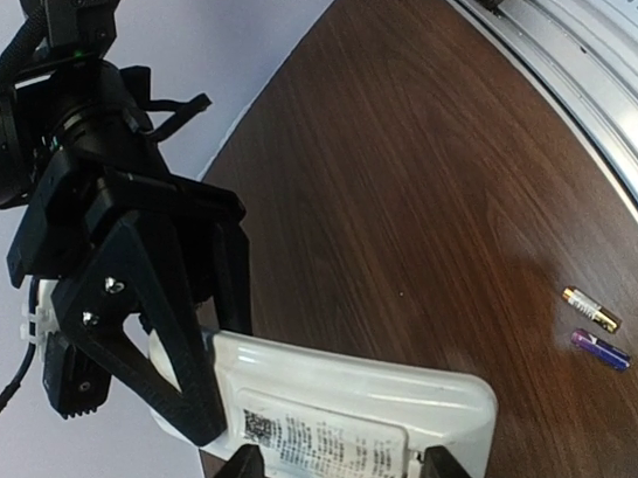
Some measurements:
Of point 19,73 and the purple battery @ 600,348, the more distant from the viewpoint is the purple battery @ 600,348.
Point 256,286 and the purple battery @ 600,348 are 41.5 cm apart.
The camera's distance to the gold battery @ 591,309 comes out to 20.5 cm.
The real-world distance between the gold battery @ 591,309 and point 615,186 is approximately 8.4 cm.
